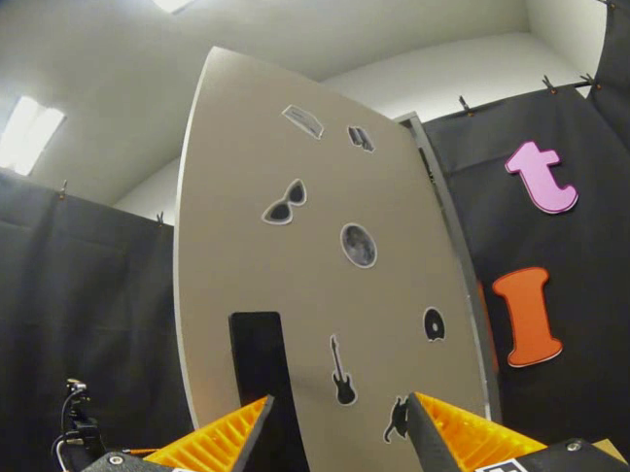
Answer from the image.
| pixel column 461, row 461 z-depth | 2.6 inches |
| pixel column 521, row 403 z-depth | 17.0 inches |
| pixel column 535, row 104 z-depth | 23.8 inches |
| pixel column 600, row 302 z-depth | 16.0 inches |
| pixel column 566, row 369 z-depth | 15.9 inches |
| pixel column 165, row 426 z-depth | 30.8 inches |
